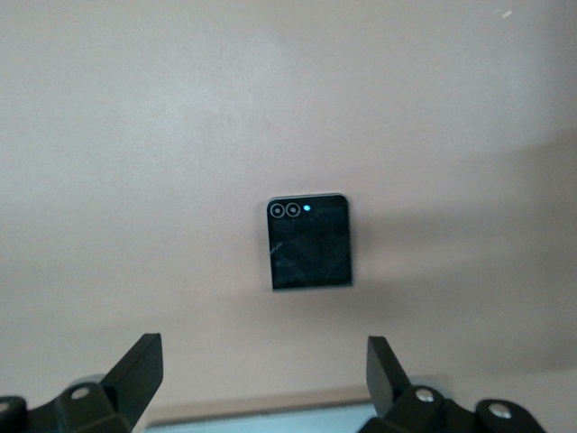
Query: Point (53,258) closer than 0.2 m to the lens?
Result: no
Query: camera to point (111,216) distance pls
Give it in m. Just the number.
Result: 0.314
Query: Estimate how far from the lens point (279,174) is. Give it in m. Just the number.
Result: 0.308
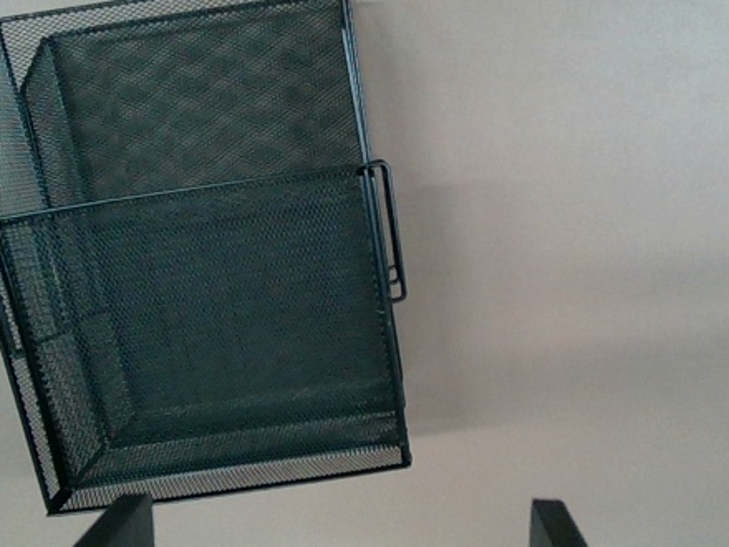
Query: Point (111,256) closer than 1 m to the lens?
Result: yes
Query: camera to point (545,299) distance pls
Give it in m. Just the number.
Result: 0.546
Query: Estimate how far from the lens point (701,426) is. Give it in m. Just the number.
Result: 0.564
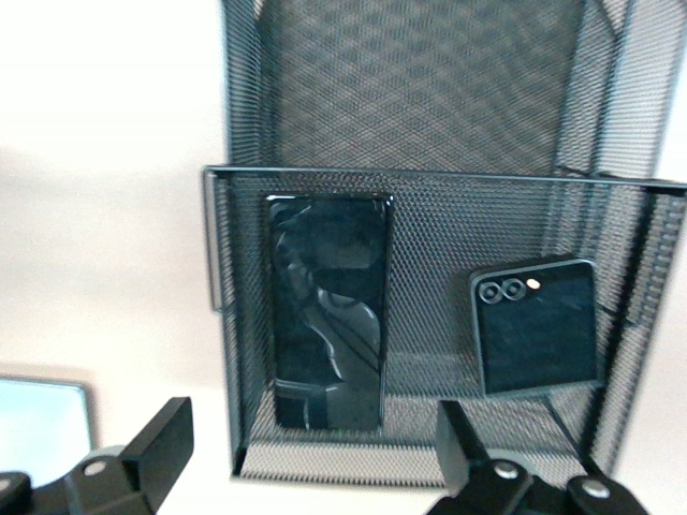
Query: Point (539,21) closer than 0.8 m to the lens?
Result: yes
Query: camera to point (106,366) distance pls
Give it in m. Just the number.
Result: 0.418
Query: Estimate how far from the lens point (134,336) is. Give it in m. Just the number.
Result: 0.407
